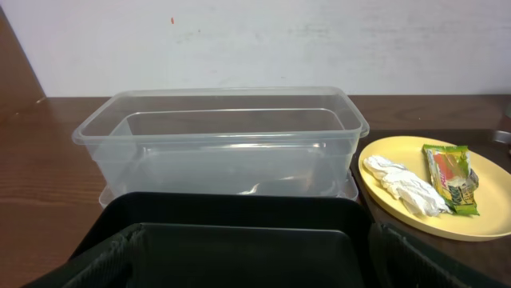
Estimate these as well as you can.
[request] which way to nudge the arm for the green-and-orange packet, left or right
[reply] Easy: right.
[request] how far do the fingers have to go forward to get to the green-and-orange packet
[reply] Roughly 0.212 meters ahead of the tips.
